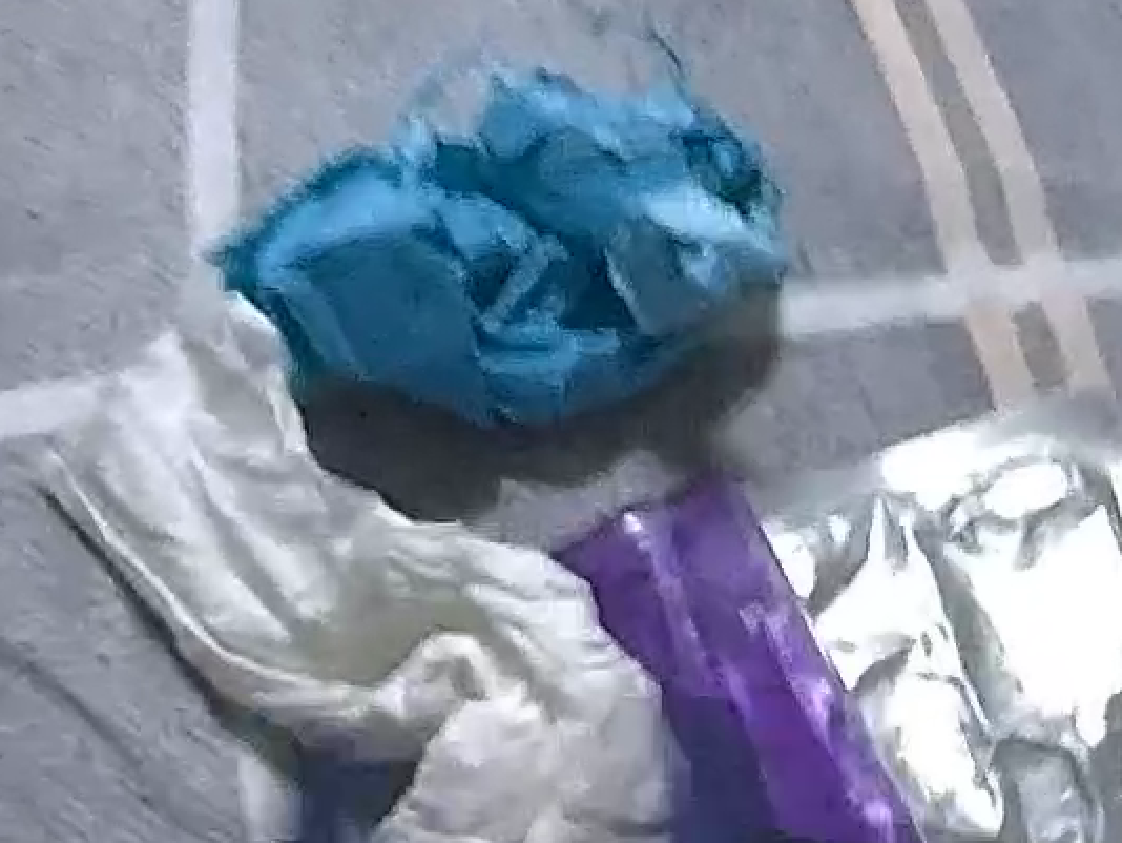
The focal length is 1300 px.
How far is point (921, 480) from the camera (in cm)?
17.8
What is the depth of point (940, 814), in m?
0.150
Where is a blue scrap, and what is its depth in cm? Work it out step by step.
Pixel: (517, 274)
Edges: (448, 133), (594, 410)
Span in pixels = √((594 − 448)² + (410 − 133)²) = 313 px
True span ≈ 4.1 cm
Distance = focal length × true span / span in pixels = 1300 × 4.1 / 313 = 17.0 cm
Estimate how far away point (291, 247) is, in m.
0.150
